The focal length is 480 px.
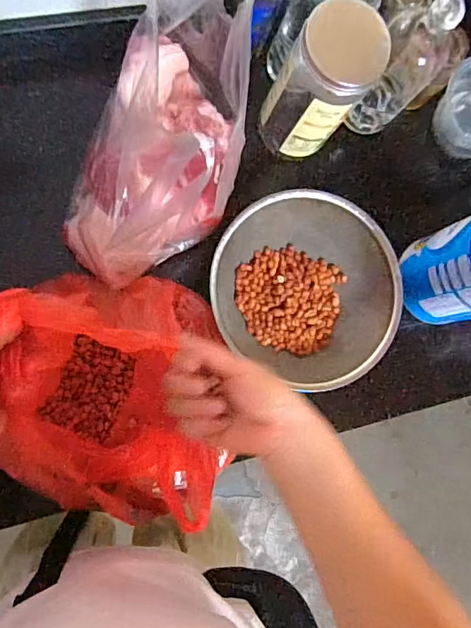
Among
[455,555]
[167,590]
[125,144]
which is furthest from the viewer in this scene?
[455,555]

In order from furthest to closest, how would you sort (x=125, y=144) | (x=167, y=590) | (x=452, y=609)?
(x=125, y=144), (x=167, y=590), (x=452, y=609)

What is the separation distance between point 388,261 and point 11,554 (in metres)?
0.634

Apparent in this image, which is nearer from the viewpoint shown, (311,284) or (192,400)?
(192,400)

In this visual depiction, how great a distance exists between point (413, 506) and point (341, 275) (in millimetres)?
1173

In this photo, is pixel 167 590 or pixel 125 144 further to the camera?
pixel 125 144

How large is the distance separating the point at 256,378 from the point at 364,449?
49.41 inches

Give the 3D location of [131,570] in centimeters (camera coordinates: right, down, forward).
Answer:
(-10.5, 26.2, 45.3)

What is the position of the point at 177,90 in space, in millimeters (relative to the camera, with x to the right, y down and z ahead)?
(-73, -268, 610)

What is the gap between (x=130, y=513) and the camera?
519 millimetres

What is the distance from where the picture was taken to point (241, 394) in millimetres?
376

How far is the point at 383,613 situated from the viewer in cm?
34.2

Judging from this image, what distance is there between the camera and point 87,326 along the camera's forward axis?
15.78 inches

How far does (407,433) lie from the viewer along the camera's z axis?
5.029 ft

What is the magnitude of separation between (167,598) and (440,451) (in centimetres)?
136.3

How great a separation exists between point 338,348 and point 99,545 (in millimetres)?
395

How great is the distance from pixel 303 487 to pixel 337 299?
349 mm

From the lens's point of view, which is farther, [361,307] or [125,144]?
[361,307]

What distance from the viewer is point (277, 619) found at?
0.445m

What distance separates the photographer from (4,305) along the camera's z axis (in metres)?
0.351

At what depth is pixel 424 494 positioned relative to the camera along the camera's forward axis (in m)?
1.527

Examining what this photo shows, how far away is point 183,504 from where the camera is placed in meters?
0.440

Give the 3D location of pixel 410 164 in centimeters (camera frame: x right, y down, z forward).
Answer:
(27.3, -23.1, 80.7)
